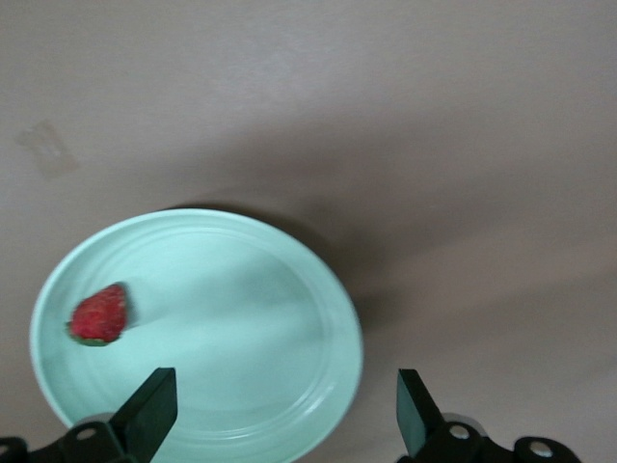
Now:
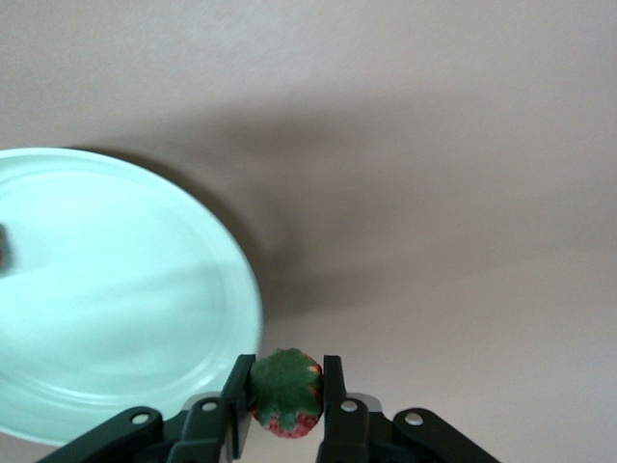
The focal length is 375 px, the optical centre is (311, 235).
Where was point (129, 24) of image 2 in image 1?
[217, 92]
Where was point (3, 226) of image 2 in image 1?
[124, 284]
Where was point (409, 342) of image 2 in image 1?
[506, 349]
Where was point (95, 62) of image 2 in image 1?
[191, 129]
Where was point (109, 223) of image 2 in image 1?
[213, 269]
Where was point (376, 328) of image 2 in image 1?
[471, 338]
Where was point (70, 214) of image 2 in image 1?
[180, 266]
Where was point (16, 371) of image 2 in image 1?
hidden
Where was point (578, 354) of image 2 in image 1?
out of view
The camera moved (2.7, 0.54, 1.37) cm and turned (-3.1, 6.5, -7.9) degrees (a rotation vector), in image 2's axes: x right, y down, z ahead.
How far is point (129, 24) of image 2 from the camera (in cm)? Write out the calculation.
In image 1: (217, 92)
Lens distortion: small
Corrected for the turn = (217, 92) rotated by (3.1, -6.5, 7.9) degrees = (191, 48)
Disparity in x = 191 − 129 = 62 px
Pixels from centre = 191 − 311 = -120 px
Depth = (focal length × move right − pixels from centre × move ahead) / disparity = (375 × 2.7 − (-120) × 1.37) / 62 = (1012.5 − (-164.4)) / 62 = 1176.9 / 62 = 19.0 cm
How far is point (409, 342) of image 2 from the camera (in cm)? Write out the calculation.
In image 1: (506, 349)
Lens distortion: small
Corrected for the turn = (506, 349) rotated by (3.1, -6.5, 7.9) degrees = (438, 344)
Disparity in x = 438 − 409 = 29 px
Pixels from centre = 438 − 311 = 127 px
Depth = (focal length × move right − pixels from centre × move ahead) / disparity = (375 × 2.7 − 127 × 1.37) / 29 = (1012.5 − 173.99) / 29 = 838.51 / 29 = 28.9 cm
